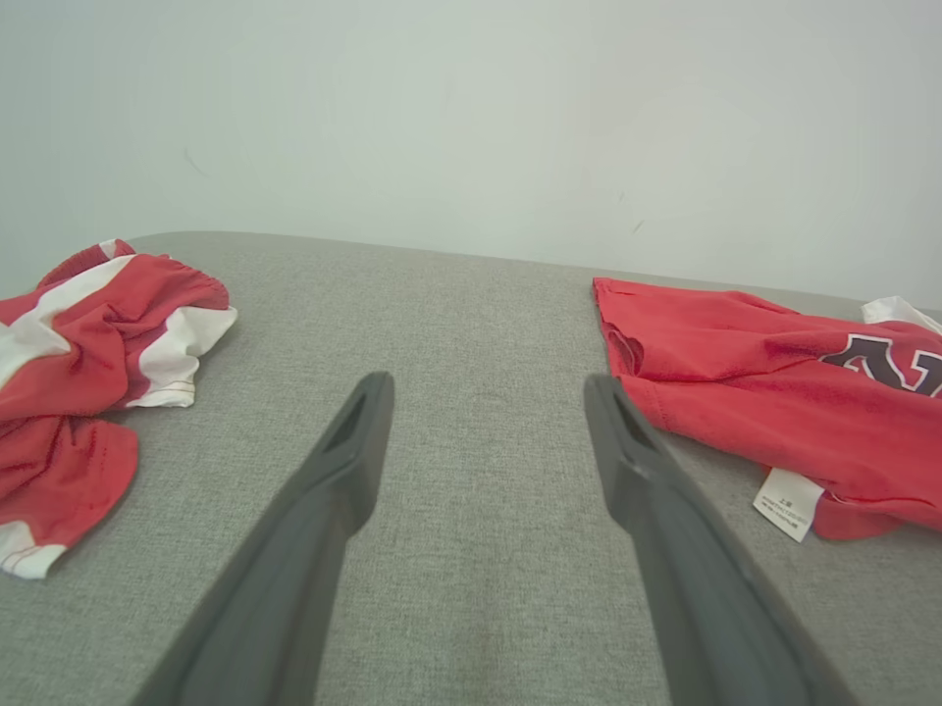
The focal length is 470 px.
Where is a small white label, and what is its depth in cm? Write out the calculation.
Location: (787, 498)
Edge pixels: (775, 524), (803, 476)
Size in the image = √((803 − 775)² + (524 − 476)²) = 56 px
Physical size ≈ 2.7 cm
Distance = focal length × physical size ÷ size in the image = 470 × 2.7 ÷ 56 = 22.7 cm
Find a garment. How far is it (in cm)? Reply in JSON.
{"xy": [939, 437], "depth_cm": 25.0}
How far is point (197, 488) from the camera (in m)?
0.204
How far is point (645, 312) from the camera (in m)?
0.355
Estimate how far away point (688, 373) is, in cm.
27.4
